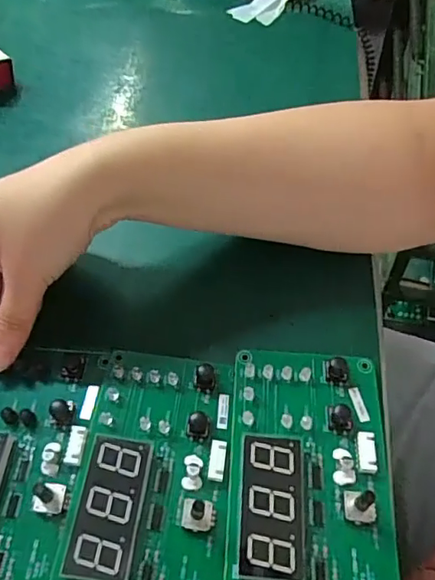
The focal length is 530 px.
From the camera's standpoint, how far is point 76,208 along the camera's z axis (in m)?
0.264

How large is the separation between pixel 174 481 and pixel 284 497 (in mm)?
54

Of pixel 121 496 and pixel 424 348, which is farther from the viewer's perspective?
pixel 424 348

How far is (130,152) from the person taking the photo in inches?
10.20

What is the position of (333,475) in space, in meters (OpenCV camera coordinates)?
(0.056, 0.089, 0.267)

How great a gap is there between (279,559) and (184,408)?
3.25 inches

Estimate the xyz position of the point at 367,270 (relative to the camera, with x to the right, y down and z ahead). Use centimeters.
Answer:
(9.4, -1.3, 33.5)

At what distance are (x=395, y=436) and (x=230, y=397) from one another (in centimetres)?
22.5

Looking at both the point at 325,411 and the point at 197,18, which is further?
the point at 197,18

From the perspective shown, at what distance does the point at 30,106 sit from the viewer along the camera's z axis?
425 millimetres

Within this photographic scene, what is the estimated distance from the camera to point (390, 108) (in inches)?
12.35

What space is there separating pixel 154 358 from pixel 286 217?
0.359 ft

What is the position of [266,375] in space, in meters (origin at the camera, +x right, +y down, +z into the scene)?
(0.026, 0.046, 0.292)

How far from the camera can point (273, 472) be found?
0.852 ft

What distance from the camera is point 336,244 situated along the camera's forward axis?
12.74 inches

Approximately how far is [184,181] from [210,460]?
0.142m

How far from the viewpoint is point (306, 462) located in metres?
0.270

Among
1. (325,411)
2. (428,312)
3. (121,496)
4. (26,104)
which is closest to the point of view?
(121,496)

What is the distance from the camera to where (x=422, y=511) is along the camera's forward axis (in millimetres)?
446

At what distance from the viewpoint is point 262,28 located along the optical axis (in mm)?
477

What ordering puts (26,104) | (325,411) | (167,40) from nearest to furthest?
1. (325,411)
2. (26,104)
3. (167,40)

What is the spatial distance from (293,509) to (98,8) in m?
0.481

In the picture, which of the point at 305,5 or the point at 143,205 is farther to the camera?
the point at 305,5
